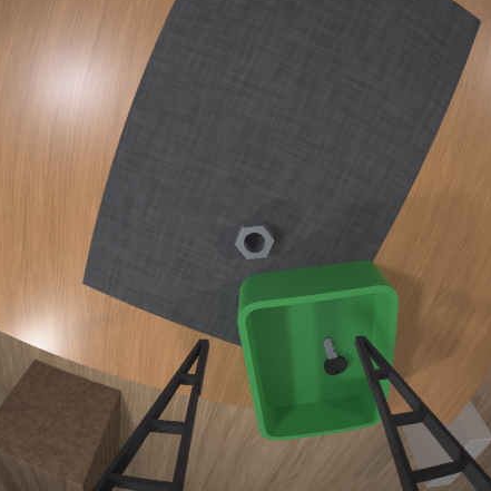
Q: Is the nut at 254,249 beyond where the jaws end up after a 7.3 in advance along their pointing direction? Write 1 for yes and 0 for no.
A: 0
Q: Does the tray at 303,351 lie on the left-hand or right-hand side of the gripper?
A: right
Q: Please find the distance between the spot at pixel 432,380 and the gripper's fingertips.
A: around 27.3 cm
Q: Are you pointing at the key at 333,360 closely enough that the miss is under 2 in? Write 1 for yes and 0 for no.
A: 0
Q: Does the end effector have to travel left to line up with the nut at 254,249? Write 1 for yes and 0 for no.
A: 1
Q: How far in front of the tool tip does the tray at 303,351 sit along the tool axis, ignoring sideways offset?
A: around 11.3 cm
